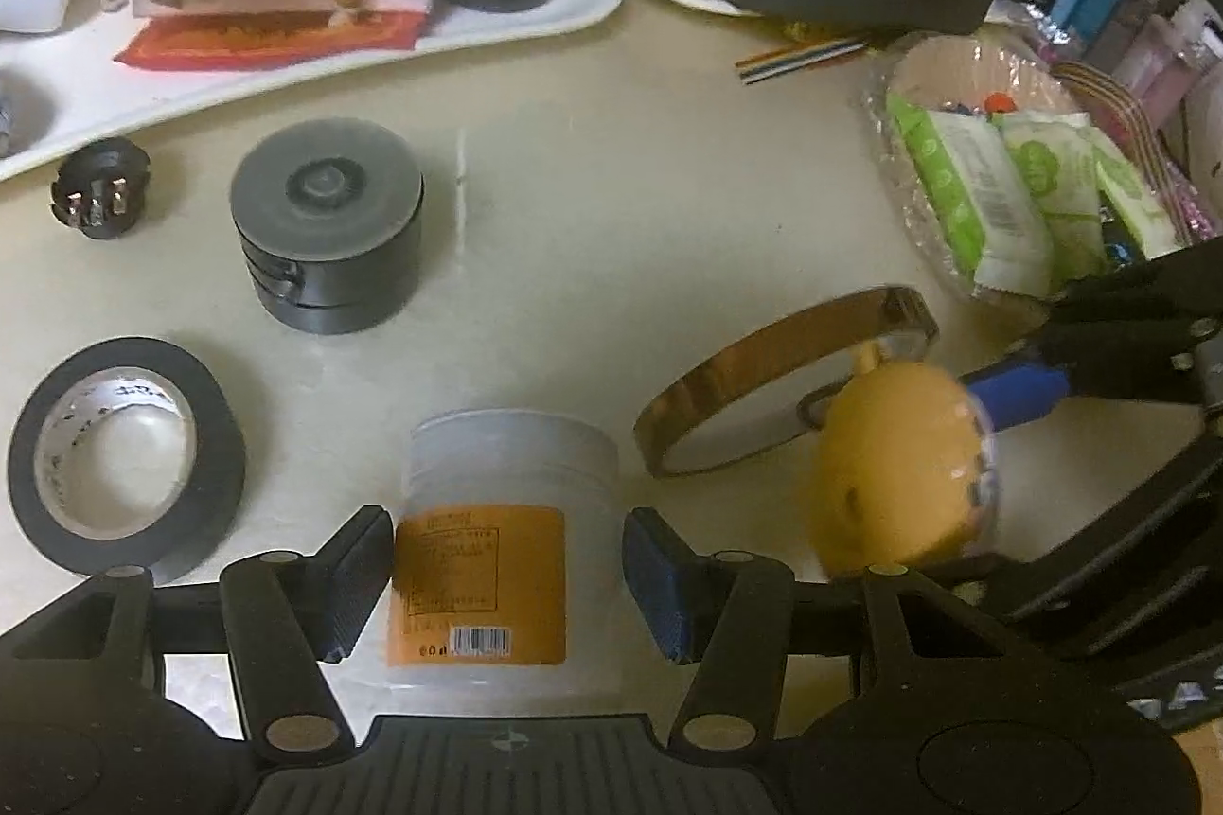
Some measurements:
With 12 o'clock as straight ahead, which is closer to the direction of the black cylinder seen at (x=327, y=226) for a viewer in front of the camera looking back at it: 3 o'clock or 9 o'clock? 3 o'clock
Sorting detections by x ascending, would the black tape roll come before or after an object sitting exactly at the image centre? before
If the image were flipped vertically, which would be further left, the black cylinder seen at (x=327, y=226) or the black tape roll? the black tape roll
